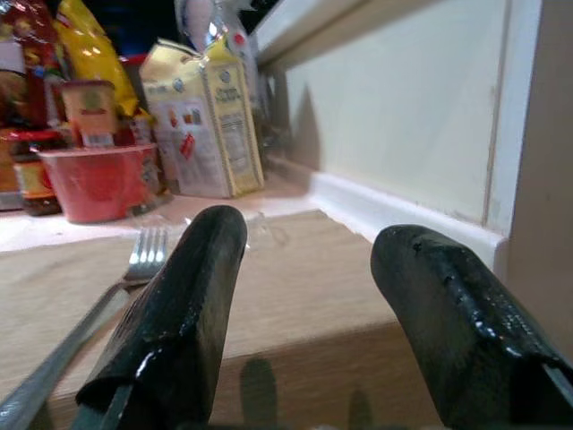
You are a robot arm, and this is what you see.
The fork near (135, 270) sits 28.2 cm from the camera.
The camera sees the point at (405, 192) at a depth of 31.6 cm.
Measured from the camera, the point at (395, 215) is 31.8 cm away.
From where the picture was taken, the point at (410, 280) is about 8.4 cm away.
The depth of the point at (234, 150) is 53.1 cm.
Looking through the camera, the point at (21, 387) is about 16.5 cm away.
